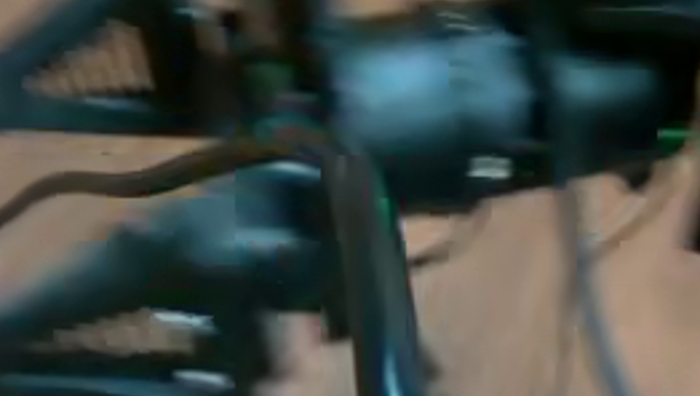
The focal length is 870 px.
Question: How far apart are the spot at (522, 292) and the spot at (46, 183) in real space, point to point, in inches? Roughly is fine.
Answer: 16 inches

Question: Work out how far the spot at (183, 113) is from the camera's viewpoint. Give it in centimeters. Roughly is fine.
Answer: 29 centimeters

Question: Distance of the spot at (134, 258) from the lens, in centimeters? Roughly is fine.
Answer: 19 centimeters

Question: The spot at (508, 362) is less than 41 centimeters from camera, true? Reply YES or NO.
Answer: NO

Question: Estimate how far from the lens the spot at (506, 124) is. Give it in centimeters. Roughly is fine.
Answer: 23 centimeters

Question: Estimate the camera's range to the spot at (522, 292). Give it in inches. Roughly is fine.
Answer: 28 inches

